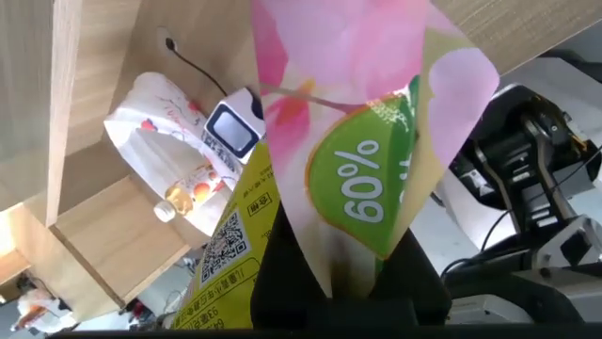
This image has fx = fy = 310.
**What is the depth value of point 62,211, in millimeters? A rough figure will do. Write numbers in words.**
eight hundred sixty-seven millimetres

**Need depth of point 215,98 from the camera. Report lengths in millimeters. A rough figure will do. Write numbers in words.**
six hundred eighteen millimetres

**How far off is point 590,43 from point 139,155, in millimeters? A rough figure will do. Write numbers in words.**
one thousand two hundred twenty-two millimetres

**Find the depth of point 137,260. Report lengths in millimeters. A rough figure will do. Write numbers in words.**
nine hundred fifty-nine millimetres

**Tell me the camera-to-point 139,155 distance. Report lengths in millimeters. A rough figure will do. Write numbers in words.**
six hundred eighty millimetres

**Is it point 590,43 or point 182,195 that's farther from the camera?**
point 590,43

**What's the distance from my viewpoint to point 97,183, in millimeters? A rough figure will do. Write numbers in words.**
nine hundred forty-two millimetres

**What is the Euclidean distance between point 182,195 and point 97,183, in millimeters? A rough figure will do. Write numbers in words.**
five hundred nine millimetres

